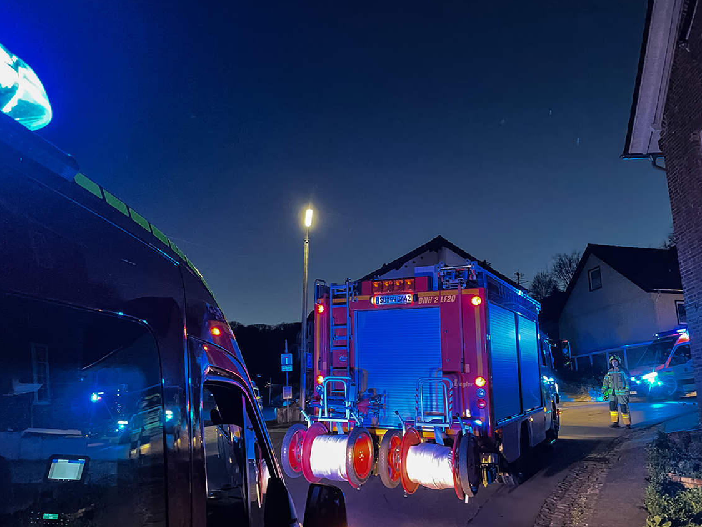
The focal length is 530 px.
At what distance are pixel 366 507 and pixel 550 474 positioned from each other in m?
3.55

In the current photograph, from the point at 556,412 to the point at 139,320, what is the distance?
1179cm

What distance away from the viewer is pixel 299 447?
704 centimetres

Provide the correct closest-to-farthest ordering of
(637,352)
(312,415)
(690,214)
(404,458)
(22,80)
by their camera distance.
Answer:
(22,80) → (404,458) → (312,415) → (690,214) → (637,352)

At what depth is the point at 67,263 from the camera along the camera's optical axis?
150 cm

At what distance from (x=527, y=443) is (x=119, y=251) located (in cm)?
893

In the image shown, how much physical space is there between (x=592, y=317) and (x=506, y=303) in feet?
95.4

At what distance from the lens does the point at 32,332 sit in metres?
1.57

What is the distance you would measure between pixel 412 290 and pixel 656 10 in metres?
7.85

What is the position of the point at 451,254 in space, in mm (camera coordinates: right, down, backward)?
(5986, -533, -31865)

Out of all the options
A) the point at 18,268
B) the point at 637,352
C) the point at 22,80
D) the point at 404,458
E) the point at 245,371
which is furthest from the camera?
the point at 637,352

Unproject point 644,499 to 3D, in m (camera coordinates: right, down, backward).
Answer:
(3.58, 2.88, -6.54)

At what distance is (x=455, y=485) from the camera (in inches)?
248

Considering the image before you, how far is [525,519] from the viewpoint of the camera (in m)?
6.27

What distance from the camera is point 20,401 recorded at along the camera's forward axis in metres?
1.68

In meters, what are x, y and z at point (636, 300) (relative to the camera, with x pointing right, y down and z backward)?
(16.09, 2.07, -30.28)

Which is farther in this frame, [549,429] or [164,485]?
[549,429]

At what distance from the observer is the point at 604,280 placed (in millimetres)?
33069

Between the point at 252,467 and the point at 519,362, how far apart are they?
729 cm

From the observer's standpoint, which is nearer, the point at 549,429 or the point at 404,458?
the point at 404,458

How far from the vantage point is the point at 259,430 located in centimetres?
264

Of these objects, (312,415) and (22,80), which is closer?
(22,80)

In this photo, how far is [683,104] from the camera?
10268mm
